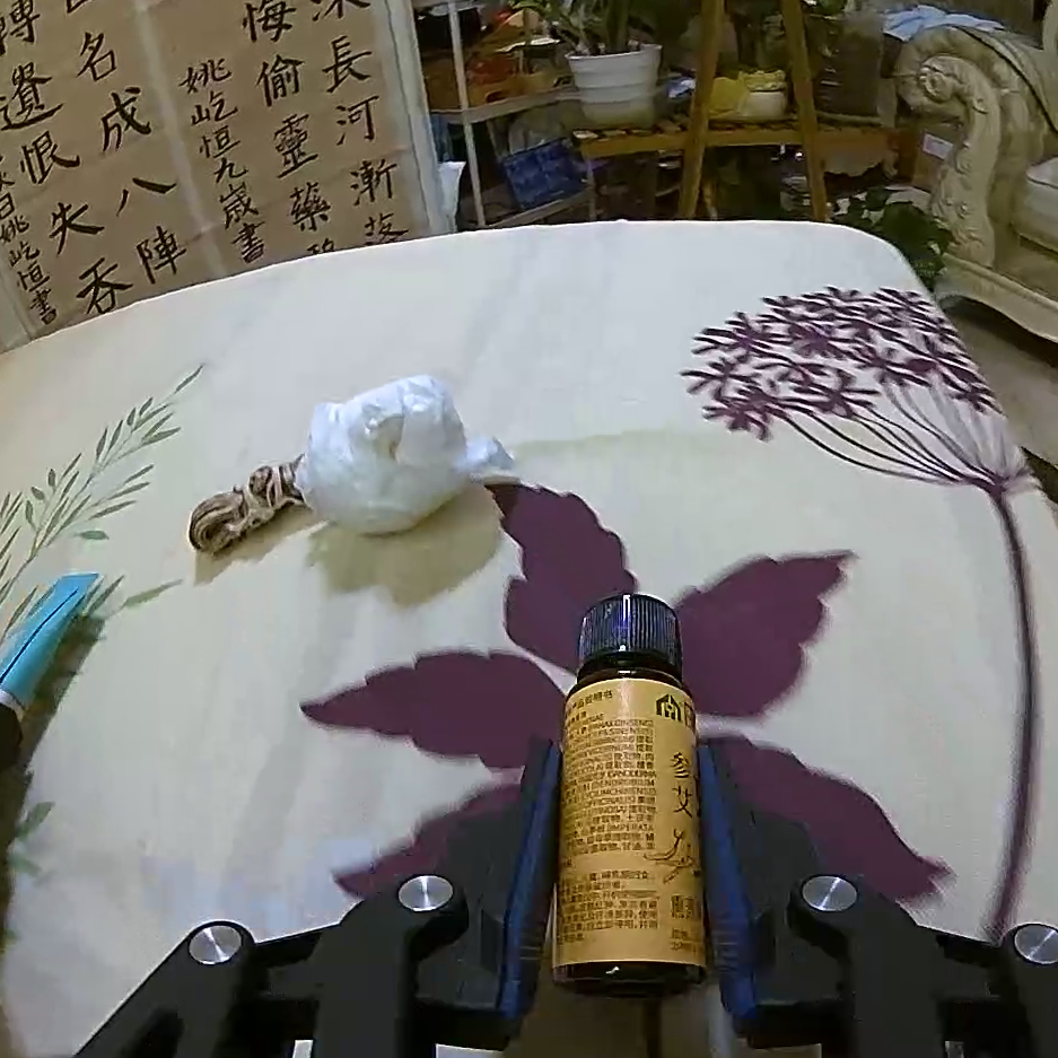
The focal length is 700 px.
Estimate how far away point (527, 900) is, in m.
0.081
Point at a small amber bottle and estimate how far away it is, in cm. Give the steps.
Pixel: (630, 801)
Opposite edges: (559, 794), (700, 794)
Size in pixels = 700 - 559 = 141 px
True size ≈ 2.2 cm
Depth = focal length · true size / size in pixels = 700 · 2.2 / 141 = 10.9 cm
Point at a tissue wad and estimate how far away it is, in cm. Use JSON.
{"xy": [393, 468], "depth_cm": 16.5}
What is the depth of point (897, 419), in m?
0.198
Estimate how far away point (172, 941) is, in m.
0.110
